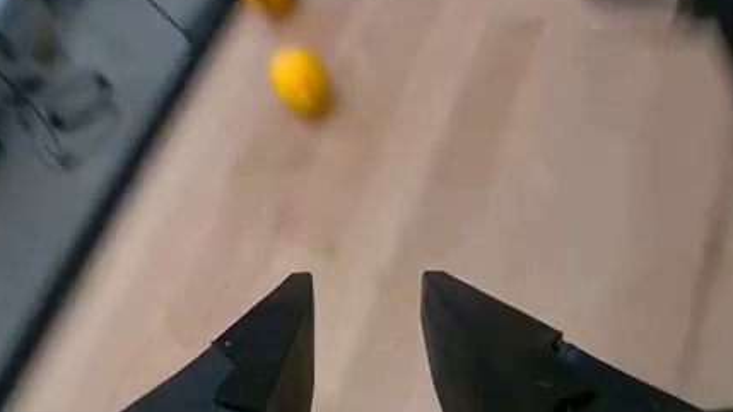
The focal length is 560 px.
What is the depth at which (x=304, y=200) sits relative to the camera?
18.69 inches

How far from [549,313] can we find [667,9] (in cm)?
25.7

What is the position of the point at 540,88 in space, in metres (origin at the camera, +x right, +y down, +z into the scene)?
(0.135, -0.092, 0.447)

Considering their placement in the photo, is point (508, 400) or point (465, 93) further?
point (465, 93)

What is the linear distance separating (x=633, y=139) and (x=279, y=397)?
0.392 meters

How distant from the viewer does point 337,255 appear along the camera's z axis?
43.8 centimetres

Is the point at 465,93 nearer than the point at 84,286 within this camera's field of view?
Yes

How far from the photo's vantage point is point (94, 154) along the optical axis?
2.057m

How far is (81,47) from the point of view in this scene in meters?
2.512

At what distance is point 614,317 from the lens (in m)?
0.351

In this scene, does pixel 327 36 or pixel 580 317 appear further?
pixel 327 36

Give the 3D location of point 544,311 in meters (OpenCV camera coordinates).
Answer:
(0.112, 0.068, 0.365)

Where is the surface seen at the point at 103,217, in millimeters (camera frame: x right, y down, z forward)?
(-271, 12, 545)

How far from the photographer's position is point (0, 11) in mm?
2690

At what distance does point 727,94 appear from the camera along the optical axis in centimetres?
39.4

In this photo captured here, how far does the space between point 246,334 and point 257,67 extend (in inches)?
21.33

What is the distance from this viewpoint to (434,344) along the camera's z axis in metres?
0.099

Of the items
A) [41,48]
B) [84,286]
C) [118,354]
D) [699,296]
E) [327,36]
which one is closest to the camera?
[699,296]

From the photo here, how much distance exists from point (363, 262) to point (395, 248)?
0.089 feet

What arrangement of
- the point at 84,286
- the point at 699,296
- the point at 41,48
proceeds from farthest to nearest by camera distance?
the point at 41,48 → the point at 84,286 → the point at 699,296

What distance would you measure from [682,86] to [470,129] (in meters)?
0.146

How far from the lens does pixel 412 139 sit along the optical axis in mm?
467

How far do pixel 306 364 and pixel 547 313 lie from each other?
1.002 ft
